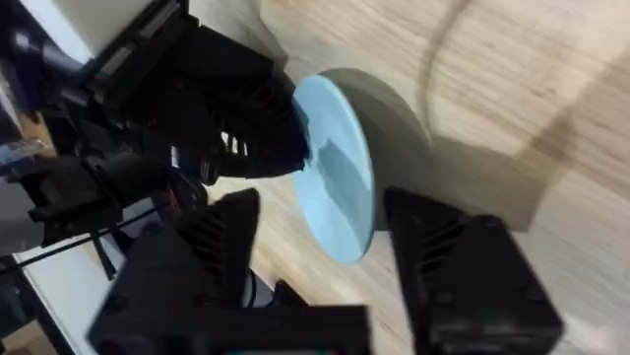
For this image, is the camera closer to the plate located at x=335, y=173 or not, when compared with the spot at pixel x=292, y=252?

yes

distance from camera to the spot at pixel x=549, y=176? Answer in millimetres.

The spot at pixel x=549, y=176 sits about 159 millimetres away.

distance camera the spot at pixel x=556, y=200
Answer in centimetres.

That's 16.2 centimetres.

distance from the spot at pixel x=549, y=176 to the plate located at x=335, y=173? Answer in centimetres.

~11.2 centimetres

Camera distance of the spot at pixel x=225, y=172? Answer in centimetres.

Roughly 20.9 centimetres from the viewpoint.

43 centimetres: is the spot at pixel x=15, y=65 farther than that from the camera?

no

